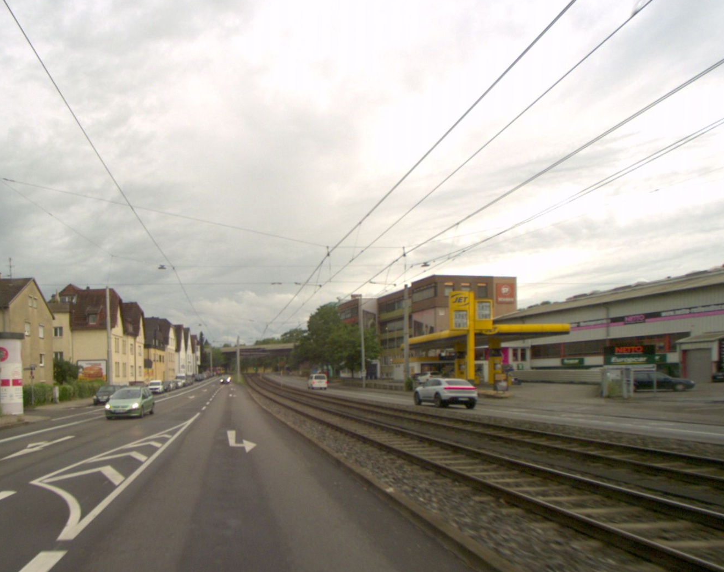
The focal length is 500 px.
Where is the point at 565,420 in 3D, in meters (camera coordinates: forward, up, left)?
(22.00, -5.47, -7.71)

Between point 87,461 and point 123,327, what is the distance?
189ft

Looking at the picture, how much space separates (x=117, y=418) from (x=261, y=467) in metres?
16.4

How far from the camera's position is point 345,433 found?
50.9ft

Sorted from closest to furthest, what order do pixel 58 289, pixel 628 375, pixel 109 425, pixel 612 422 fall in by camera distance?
pixel 109 425, pixel 612 422, pixel 628 375, pixel 58 289

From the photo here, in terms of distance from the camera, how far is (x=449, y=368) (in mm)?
60112

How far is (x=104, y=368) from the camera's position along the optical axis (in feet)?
183

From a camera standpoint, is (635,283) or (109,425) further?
(635,283)

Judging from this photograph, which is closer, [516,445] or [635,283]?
[516,445]

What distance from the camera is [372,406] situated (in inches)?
1142

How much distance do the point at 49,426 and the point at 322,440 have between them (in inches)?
539

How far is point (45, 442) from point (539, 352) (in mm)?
72844

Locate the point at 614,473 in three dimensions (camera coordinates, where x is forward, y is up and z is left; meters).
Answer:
(10.03, -3.45, -4.38)

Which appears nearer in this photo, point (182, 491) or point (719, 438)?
point (182, 491)

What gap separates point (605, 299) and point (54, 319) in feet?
206

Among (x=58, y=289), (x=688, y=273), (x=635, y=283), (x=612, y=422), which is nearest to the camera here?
(x=612, y=422)

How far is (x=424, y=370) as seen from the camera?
71106mm

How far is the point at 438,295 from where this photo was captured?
83.3 m

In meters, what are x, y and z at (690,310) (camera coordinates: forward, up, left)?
(60.70, -3.39, -31.13)

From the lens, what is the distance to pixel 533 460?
1135 cm

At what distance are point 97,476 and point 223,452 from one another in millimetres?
3463

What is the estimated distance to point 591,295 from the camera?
3173 inches

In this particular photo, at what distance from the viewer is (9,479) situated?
747 cm
